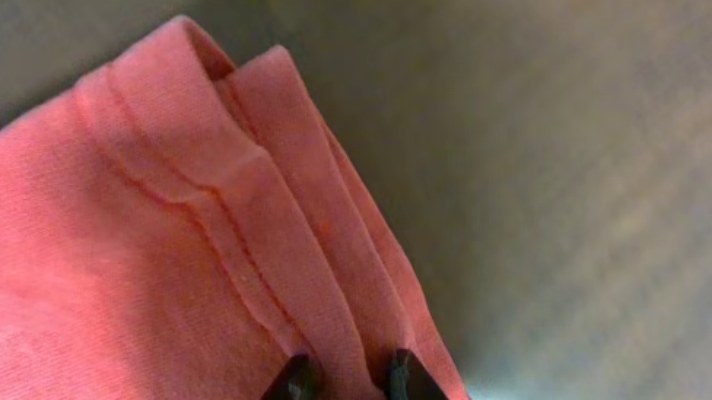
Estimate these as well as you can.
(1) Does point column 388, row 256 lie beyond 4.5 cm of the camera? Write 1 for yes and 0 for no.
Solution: 1
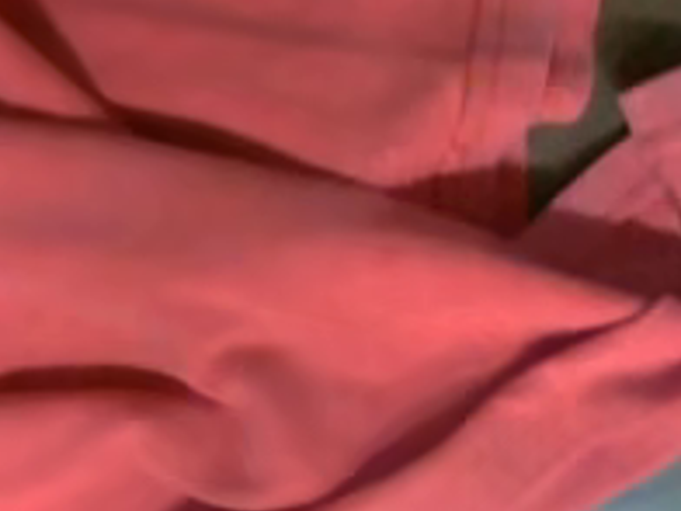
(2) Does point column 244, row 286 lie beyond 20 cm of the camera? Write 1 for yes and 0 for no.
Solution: 1
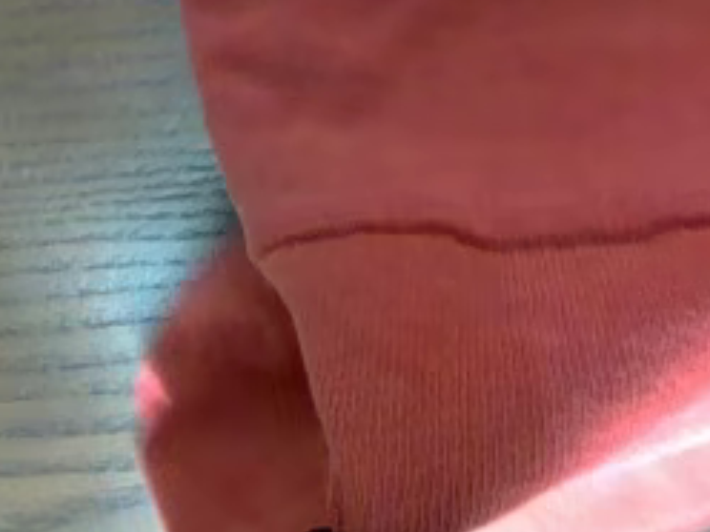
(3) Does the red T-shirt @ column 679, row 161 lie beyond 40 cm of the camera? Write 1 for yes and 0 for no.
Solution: 0
